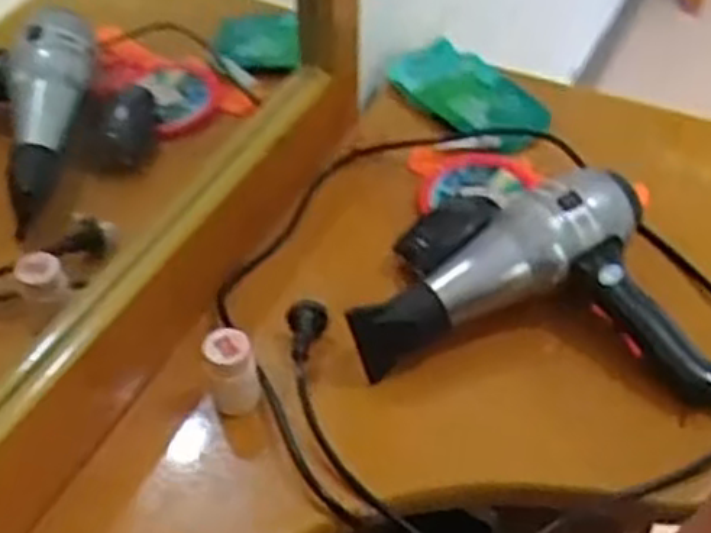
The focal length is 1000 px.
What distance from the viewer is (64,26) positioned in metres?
0.955

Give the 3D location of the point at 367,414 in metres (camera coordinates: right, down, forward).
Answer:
(0.009, 0.110, 0.745)

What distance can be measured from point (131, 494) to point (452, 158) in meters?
0.418

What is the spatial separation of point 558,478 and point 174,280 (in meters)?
0.352

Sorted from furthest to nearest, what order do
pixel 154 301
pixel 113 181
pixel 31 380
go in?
1. pixel 113 181
2. pixel 154 301
3. pixel 31 380

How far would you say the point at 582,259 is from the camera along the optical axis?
0.772 meters

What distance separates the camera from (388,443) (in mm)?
729

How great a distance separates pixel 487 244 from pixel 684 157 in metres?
0.251

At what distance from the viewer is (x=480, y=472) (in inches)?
28.16

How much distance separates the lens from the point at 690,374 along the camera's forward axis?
749 mm

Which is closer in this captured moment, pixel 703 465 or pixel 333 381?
pixel 703 465

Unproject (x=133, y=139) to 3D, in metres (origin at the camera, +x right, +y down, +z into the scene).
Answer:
(-0.211, -0.121, 0.957)

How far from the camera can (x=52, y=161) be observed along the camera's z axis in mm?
914

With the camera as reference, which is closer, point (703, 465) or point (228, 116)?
point (703, 465)

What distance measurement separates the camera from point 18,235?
2.862 ft

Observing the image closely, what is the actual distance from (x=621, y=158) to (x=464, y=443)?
1.100ft

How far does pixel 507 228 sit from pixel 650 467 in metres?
0.209

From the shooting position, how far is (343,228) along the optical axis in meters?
0.882

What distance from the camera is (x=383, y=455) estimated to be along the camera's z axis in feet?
2.367

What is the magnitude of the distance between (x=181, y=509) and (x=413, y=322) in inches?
8.50

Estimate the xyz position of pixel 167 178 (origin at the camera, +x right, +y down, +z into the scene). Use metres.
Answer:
(-0.180, -0.084, 0.961)

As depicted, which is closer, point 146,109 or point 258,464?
point 258,464

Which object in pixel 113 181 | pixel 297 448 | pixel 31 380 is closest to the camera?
pixel 31 380
